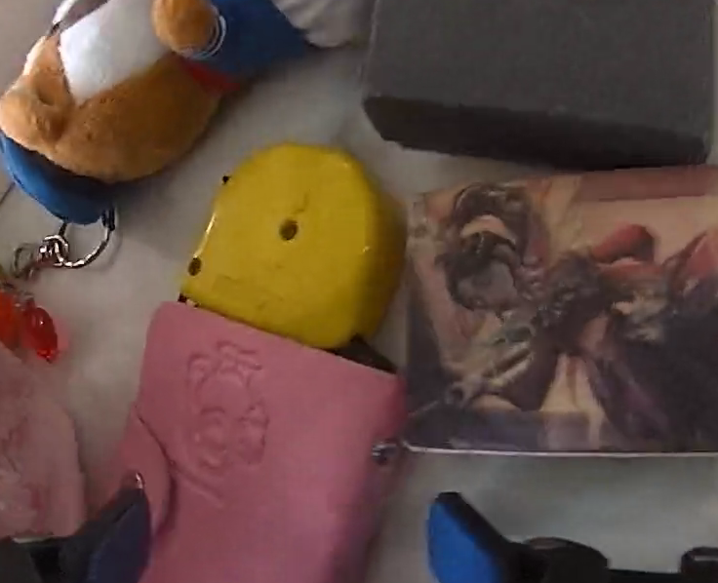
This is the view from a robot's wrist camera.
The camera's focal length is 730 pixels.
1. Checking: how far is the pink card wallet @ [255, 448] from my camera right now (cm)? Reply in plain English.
The pink card wallet @ [255, 448] has a depth from the camera of 17.5 centimeters.
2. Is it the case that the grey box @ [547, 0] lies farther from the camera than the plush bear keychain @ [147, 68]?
No.
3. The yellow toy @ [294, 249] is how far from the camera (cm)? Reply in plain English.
The distance between the camera and the yellow toy @ [294, 249] comes out to 18.3 centimeters.
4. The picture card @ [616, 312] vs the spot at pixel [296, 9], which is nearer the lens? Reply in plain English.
Comparing how far the picture card @ [616, 312] and the spot at pixel [296, 9] are from the camera, the nearer is the picture card @ [616, 312].
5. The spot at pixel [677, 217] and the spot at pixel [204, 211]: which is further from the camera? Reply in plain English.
As for the spot at pixel [677, 217] and the spot at pixel [204, 211], the farther away is the spot at pixel [204, 211].
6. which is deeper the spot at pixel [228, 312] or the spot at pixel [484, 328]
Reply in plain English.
As for the spot at pixel [228, 312] and the spot at pixel [484, 328], the farther away is the spot at pixel [228, 312].
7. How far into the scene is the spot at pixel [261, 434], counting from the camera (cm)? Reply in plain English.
The spot at pixel [261, 434] appears at a camera distance of 17.4 centimeters.
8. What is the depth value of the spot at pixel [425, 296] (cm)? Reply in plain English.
In this image, the depth of the spot at pixel [425, 296] is roughly 16.0 centimeters.
